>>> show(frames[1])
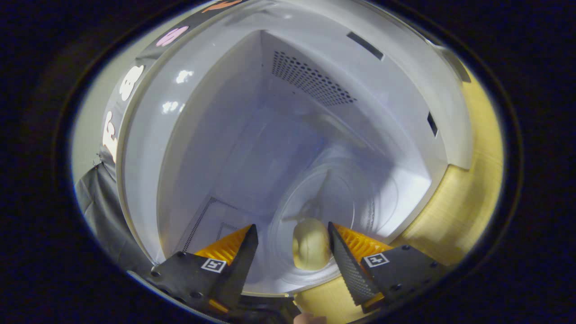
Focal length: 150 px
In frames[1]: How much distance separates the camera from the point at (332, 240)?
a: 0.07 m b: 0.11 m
b
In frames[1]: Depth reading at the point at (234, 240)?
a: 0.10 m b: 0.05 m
a
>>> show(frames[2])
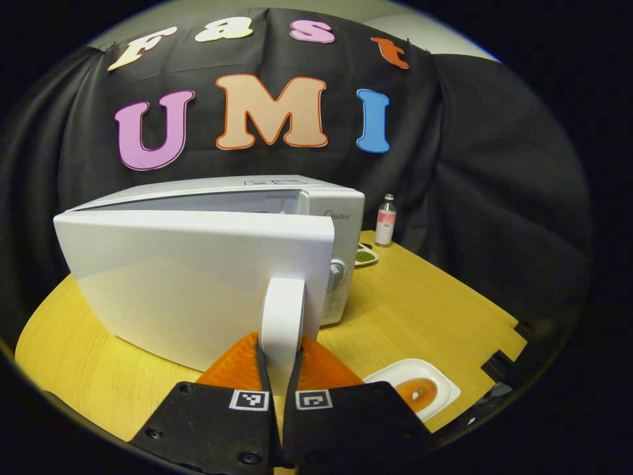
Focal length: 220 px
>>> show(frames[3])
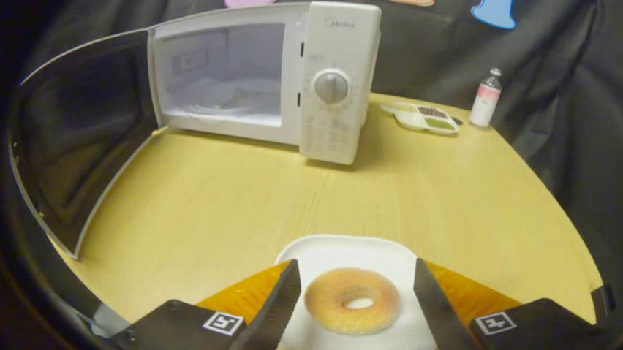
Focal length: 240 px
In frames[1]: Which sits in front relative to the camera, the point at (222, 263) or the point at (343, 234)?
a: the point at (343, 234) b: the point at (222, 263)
b
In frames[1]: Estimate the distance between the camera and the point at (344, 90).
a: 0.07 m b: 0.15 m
a
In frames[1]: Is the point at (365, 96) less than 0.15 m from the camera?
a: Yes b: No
a
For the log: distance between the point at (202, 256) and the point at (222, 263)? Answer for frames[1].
0.02 m
